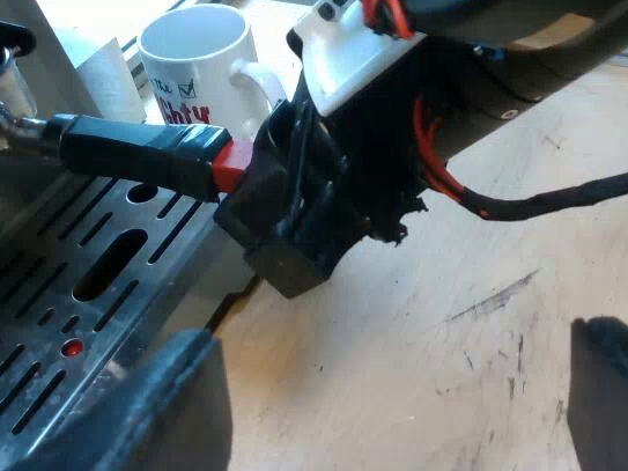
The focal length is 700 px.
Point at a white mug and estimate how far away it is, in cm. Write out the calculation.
Position in the image: (197, 59)
Endpoints: (158, 102), (256, 53)
Size in pixels = sqrt((256 - 158)^2 + (102 - 53)^2) = 110 px
True size ≈ 8.0 cm
Distance = focal length * true size / size in pixels = 700 * 8.0 / 110 = 50.9 cm
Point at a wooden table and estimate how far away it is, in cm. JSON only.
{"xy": [487, 307], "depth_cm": 42.8}
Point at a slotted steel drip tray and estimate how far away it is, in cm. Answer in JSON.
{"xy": [69, 295], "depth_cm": 38.1}
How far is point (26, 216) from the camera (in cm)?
42.8
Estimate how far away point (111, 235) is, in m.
0.413
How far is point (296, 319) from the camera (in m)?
0.431
